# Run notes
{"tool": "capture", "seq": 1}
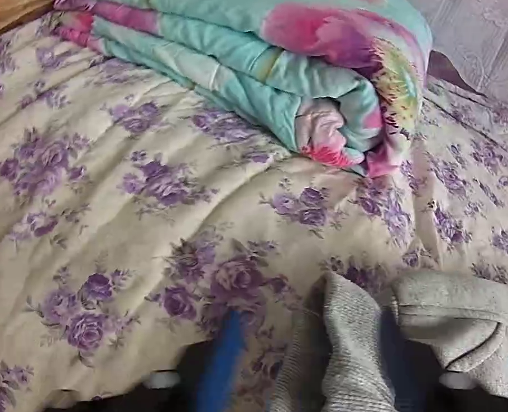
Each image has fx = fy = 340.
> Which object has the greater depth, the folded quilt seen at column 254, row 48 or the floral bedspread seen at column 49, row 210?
The folded quilt.
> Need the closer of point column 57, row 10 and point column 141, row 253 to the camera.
Point column 141, row 253.
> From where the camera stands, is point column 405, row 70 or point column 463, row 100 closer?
Point column 405, row 70.
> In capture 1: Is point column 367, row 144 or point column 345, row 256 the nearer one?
Point column 345, row 256.
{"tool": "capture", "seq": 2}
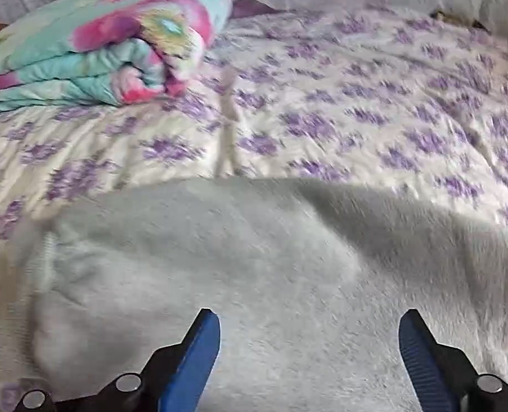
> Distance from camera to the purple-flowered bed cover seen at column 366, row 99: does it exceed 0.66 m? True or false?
False.
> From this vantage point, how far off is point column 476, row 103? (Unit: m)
0.527 m.
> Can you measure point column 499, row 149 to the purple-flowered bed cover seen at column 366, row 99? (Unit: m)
0.220 m.
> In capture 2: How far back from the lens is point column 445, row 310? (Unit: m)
0.197 m.
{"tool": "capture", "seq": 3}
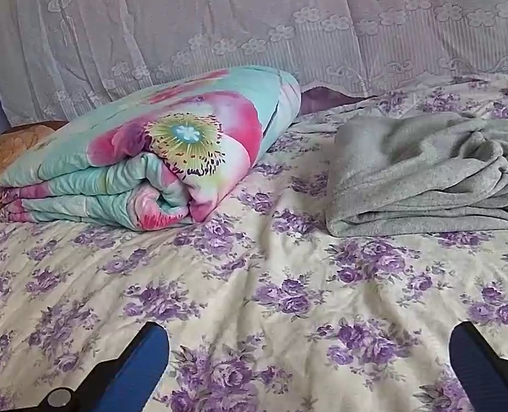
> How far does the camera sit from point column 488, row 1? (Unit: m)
0.426 m.
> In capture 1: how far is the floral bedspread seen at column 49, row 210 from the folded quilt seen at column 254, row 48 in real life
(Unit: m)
0.206 m.
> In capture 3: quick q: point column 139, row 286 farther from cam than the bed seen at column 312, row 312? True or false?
True.
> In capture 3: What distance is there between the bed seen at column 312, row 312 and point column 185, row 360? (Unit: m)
0.094 m.
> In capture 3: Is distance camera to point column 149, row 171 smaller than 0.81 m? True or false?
True.
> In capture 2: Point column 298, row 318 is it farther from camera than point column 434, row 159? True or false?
False.
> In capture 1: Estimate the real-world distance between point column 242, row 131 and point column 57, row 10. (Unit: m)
0.304 m.
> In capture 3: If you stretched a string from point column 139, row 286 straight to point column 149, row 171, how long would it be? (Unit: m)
0.129 m.
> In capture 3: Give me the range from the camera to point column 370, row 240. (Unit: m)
0.298 m.
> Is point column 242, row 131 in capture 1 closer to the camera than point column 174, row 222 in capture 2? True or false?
False.
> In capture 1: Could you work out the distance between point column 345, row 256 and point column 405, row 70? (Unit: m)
0.177 m.
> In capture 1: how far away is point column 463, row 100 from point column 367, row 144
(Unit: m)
0.388 m.
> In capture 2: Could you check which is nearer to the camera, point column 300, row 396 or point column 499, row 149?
Point column 300, row 396.
